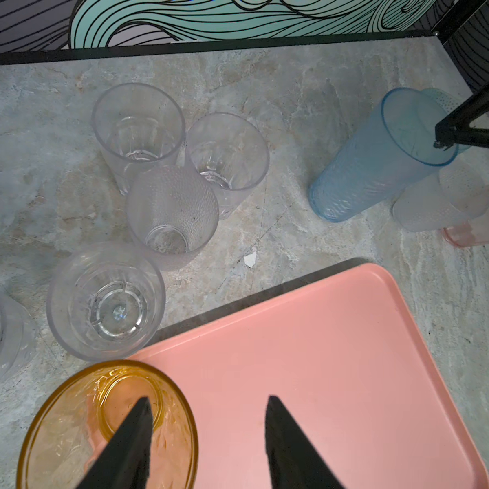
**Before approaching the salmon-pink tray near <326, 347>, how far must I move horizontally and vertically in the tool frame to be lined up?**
The alignment correction needed for the salmon-pink tray near <326, 347> in the gripper's frame is 137 mm to the right and 152 mm down.

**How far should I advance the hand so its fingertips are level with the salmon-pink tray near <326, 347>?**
Projected onto the approach axis, the distance from the fingertips to the salmon-pink tray near <326, 347> comes to 174 mm.

